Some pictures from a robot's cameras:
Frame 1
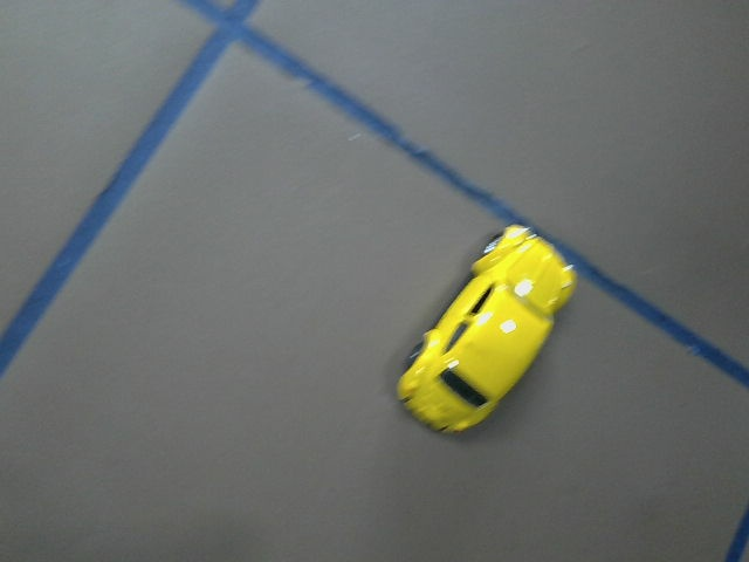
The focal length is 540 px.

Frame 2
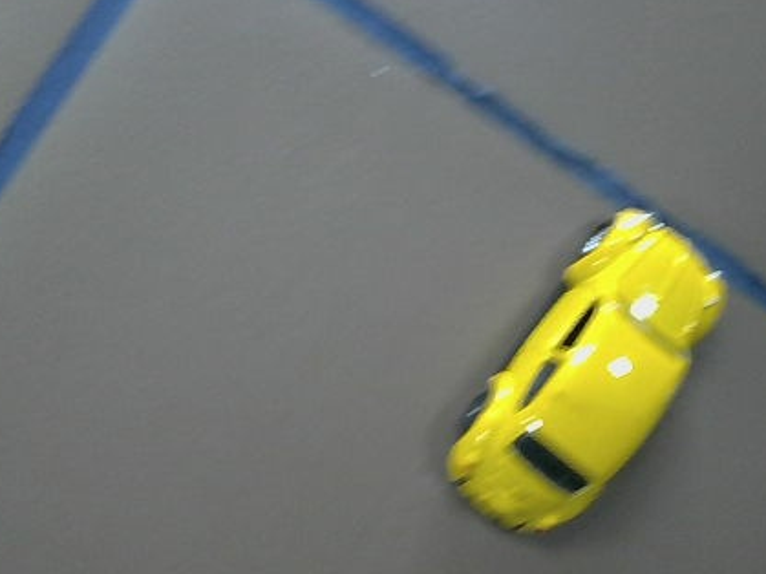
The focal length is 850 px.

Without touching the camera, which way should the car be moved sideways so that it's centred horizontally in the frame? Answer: Left
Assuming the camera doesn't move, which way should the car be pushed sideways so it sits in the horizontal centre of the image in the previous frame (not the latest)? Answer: Left
